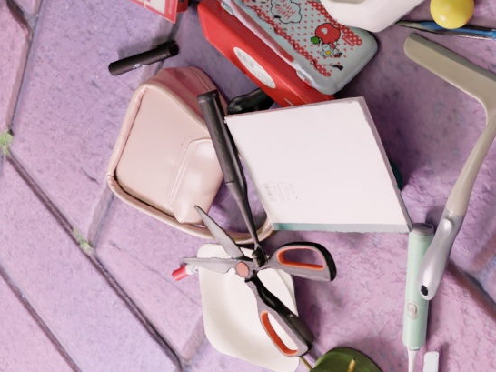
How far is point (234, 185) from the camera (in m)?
0.95
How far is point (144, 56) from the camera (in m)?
1.08
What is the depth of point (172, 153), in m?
0.99
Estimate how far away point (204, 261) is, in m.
1.12
